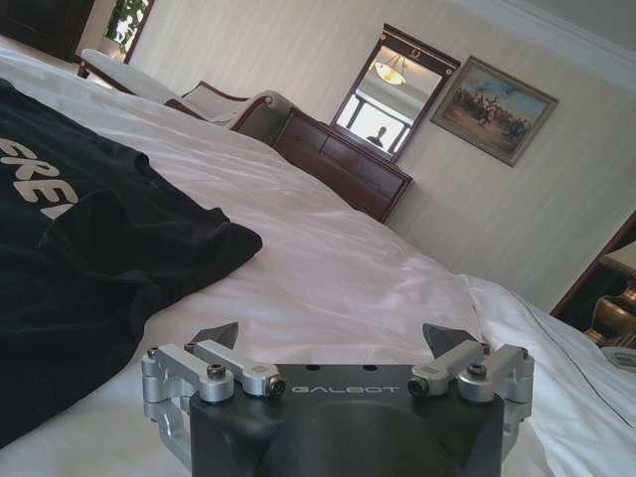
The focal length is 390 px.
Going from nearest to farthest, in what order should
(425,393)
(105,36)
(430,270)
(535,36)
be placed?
(425,393)
(430,270)
(535,36)
(105,36)

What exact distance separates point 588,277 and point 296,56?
10.373 ft

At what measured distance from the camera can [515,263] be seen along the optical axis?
3309 millimetres

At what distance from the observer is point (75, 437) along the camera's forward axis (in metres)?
0.22

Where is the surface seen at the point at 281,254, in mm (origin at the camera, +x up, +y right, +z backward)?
(-21, -50, -619)

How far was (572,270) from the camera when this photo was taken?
10.441 ft

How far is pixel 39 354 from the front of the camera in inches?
9.49

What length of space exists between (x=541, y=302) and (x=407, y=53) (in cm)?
241.3

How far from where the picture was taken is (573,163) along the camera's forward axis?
310.8 cm

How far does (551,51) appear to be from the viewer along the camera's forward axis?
10.075 feet

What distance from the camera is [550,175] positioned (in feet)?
10.39

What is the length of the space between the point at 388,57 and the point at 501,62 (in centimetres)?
93.0

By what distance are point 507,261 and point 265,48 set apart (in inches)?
117.22

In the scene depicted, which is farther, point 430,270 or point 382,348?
point 430,270

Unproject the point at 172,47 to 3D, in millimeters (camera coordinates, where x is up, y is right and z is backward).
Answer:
(2025, -1462, -4012)

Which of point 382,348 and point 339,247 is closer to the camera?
point 382,348

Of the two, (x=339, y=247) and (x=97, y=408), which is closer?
(x=97, y=408)

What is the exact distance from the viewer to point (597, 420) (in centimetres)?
51.2

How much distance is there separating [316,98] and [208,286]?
3.52m

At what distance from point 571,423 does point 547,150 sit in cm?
324.8

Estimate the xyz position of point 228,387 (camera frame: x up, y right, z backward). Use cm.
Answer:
(-4.7, -2.8, -12.6)

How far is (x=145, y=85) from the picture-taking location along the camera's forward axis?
335.3 cm

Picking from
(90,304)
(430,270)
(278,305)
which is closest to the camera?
(90,304)
